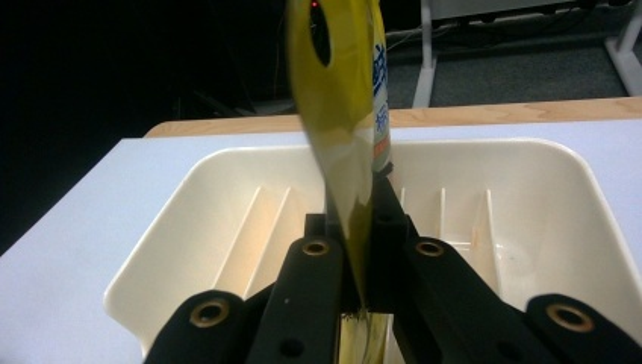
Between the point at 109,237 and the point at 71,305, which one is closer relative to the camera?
the point at 71,305

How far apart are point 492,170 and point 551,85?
1559 mm

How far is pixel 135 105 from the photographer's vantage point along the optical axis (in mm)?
1168

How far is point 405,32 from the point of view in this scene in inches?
77.12

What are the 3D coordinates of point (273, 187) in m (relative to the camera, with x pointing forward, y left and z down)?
(0.247, 0.035, 0.004)

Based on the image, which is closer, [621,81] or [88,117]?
[88,117]

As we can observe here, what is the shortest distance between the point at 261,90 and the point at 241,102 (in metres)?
0.116

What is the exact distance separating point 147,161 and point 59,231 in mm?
127

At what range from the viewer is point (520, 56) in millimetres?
1621

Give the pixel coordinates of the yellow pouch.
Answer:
(344, 106)

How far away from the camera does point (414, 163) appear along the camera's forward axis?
204 mm

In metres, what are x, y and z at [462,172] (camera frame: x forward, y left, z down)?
(0.199, -0.086, -0.006)

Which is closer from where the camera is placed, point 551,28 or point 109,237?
point 109,237

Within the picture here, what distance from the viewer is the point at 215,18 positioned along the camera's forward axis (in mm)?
1377

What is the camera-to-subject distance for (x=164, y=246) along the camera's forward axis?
0.207m

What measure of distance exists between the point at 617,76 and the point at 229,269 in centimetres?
178.3

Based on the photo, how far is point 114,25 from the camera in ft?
3.582

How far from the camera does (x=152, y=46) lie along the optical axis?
124.4cm
